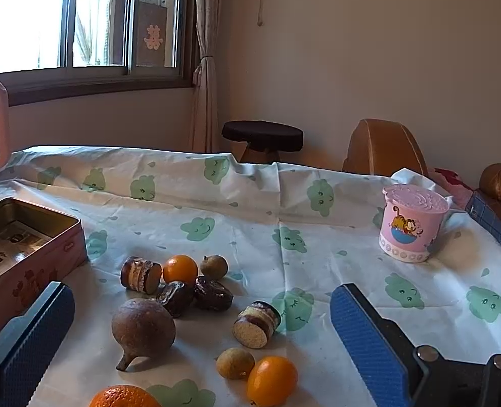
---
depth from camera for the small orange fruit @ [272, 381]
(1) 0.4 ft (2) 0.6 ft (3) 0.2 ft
(2) 0.6 ft
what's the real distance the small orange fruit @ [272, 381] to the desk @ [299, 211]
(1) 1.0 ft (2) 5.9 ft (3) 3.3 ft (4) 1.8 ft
(1) 1.0 ft
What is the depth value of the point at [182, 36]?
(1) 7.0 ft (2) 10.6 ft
(1) 7.0 ft
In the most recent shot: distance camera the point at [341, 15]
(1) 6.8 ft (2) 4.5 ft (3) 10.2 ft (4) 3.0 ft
(1) 6.8 ft
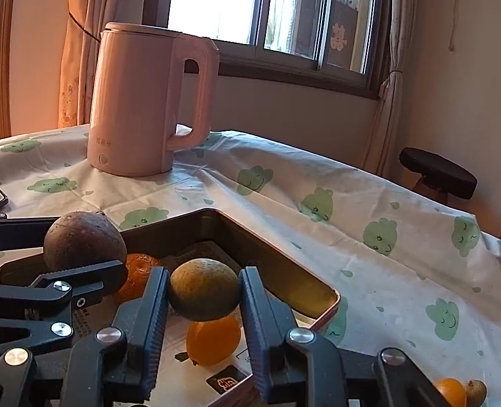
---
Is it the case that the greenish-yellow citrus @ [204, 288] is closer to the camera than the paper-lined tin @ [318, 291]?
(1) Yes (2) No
(1) Yes
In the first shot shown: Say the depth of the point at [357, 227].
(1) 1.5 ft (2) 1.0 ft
(1) 1.5 ft
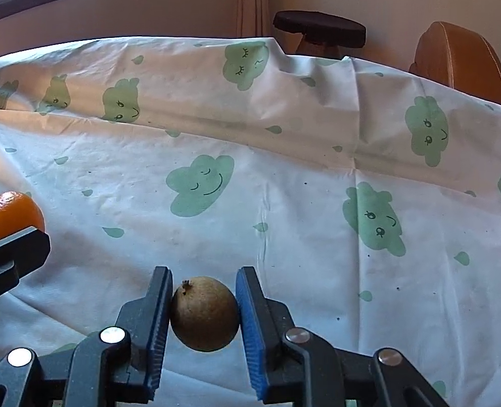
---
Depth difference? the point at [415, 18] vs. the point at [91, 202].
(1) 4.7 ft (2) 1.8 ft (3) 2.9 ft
(1) 4.7 ft
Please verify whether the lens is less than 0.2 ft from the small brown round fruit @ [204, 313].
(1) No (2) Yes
(1) No
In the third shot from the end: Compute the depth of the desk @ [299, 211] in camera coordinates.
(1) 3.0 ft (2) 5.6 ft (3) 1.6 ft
(3) 1.6 ft
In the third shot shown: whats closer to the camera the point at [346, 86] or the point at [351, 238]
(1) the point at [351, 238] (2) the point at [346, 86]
(1) the point at [351, 238]
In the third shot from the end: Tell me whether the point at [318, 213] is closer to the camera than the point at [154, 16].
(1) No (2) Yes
(2) Yes
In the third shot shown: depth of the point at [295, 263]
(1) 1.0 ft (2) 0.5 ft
(2) 0.5 ft
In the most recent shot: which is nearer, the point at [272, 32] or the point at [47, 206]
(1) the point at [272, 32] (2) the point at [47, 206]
(2) the point at [47, 206]
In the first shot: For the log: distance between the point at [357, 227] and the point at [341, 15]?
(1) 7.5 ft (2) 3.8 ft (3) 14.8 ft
(1) 7.5 ft
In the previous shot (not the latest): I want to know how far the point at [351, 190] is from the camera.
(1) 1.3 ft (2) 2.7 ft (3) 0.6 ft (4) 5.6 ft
(1) 1.3 ft
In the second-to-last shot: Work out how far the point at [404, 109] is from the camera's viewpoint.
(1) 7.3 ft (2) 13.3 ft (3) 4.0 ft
(1) 7.3 ft
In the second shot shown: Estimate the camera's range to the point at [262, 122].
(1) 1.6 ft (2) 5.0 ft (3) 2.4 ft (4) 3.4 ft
(2) 5.0 ft
